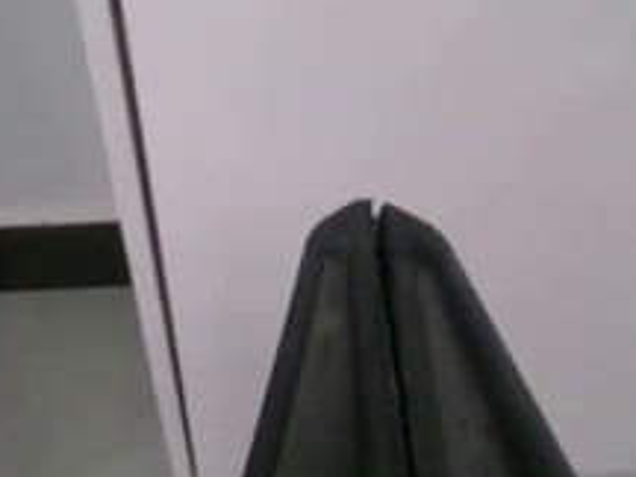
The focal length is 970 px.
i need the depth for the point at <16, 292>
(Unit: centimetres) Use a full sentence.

The point at <16, 292> appears at a camera distance of 81.6 cm.

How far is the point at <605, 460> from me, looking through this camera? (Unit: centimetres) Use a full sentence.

The point at <605, 460> is at a depth of 53.2 cm.

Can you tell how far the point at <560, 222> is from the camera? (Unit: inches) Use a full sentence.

The point at <560, 222> has a depth from the camera of 15.5 in.

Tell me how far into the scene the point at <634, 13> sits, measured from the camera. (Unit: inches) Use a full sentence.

The depth of the point at <634, 13> is 12.7 in.

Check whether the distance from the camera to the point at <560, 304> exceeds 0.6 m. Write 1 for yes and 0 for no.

0

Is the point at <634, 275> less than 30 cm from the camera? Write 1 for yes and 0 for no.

0

